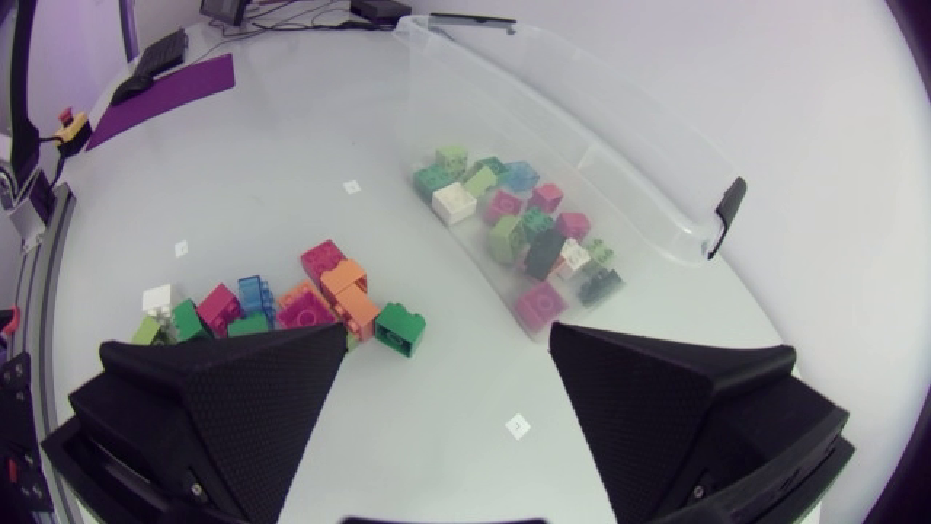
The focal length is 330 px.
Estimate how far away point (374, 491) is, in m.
0.172
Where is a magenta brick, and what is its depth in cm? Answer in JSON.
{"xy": [573, 226], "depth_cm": 17.9}
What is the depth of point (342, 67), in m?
0.548
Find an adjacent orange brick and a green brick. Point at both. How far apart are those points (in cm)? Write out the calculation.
Adjacent orange brick: at (346, 275), depth ≈ 23.9 cm
Green brick: at (399, 325), depth ≈ 22.3 cm
Gap in the image plane ≈ 5.3 cm
Depth gap = 23.9 - 22.3 = 1.6 cm
Distance = √(gap in the image plane² + depth gap²) = √(5.3² + 1.6²) = 5.5 cm
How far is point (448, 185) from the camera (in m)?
0.290
